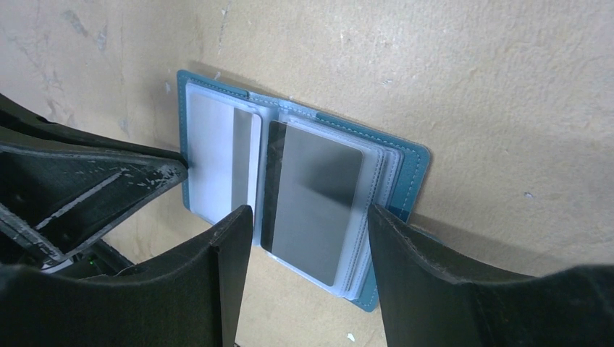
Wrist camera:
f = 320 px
Give the range difference of the point at (436, 49) relative to the point at (433, 311).
=> 0.052 meters
Tell me the distance from the viewpoint to the point at (550, 67).
=> 0.104 meters
What distance separates the point at (197, 288) from the camera?
=> 0.078 meters
Which sits closer to the camera, the point at (510, 209) or the point at (360, 221), in this frame?
=> the point at (510, 209)
Can you tell how far the point at (562, 112) is from the camera?
=> 0.106 meters
